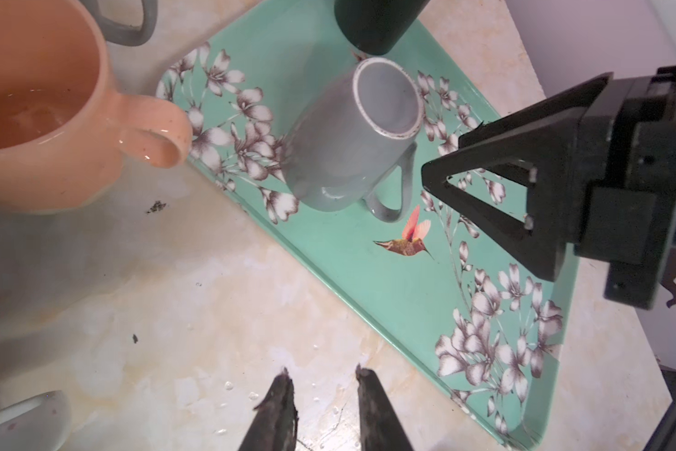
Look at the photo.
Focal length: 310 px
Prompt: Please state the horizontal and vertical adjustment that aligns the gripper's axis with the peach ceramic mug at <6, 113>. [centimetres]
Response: The gripper should go 19.0 cm left and 5.7 cm up.

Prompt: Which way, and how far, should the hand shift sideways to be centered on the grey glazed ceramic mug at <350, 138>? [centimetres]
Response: Estimate: 1.9 cm right.

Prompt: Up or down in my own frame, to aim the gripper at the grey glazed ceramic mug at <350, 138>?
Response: You'd move up.

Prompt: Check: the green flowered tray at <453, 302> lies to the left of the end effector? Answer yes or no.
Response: no

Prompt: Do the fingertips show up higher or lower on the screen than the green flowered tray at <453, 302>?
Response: In the image, the fingertips appear lower than the green flowered tray at <453, 302>.

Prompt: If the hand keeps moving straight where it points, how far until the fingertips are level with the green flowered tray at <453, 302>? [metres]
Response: 0.172 m forward.

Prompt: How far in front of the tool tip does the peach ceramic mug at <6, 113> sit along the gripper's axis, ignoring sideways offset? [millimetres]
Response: Close to 132 mm.

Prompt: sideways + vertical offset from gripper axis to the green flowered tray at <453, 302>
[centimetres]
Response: You'd move 13.1 cm right and 11.7 cm down.

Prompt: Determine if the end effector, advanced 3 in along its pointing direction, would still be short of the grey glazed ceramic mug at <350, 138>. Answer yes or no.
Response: yes

